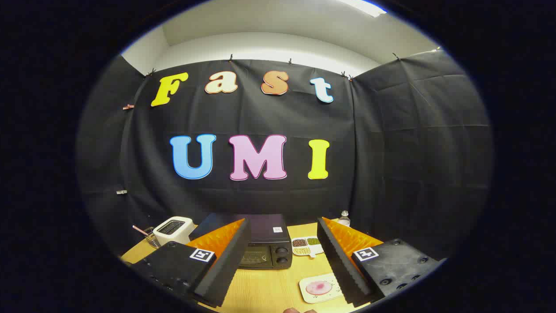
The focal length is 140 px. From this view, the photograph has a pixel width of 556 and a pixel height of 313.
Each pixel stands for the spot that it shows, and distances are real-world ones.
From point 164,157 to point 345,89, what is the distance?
1.605 m

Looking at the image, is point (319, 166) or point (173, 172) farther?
point (319, 166)

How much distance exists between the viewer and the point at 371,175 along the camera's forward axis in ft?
3.075

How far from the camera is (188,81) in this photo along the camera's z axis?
0.790 meters

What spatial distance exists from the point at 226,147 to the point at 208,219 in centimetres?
50.8

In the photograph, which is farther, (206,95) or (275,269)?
(206,95)

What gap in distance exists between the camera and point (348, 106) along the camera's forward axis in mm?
1110

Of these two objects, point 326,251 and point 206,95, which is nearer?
point 326,251

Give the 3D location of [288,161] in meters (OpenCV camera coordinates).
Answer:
(0.066, 0.034, 0.936)

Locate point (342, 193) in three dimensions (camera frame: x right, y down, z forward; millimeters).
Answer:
(512, 332, 1028)

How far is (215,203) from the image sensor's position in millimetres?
806

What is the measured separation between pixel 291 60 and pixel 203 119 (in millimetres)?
941

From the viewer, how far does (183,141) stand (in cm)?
78.1

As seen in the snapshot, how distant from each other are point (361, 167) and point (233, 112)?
1052 millimetres

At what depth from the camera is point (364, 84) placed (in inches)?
38.72

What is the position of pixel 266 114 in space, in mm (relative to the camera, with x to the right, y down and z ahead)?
(-77, -317, 920)

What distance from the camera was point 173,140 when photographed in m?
0.760

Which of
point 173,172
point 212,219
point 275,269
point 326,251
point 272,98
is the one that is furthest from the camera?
point 272,98

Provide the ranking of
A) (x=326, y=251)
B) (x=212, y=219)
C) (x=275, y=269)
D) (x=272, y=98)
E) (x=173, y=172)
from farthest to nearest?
1. (x=272, y=98)
2. (x=173, y=172)
3. (x=212, y=219)
4. (x=275, y=269)
5. (x=326, y=251)

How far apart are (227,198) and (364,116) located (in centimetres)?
126.1

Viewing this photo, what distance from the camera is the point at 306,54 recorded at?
1065 mm

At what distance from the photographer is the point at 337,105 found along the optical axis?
108.1 cm

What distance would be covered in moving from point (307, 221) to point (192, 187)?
2.741ft
